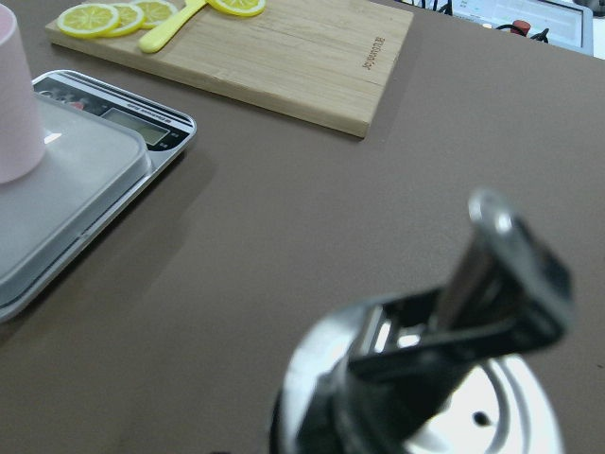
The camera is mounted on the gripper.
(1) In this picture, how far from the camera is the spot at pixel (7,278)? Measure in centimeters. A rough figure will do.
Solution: Roughly 23 centimeters.
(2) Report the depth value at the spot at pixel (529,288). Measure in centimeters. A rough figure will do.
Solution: It's about 13 centimeters away.
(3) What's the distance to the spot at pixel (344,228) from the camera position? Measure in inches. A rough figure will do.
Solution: The spot at pixel (344,228) sits about 13 inches away.
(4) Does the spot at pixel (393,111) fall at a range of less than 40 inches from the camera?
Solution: yes
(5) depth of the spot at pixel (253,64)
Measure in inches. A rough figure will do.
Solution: I'd say 16 inches.
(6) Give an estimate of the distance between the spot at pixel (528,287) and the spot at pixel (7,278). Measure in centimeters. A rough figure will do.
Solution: About 24 centimeters apart.
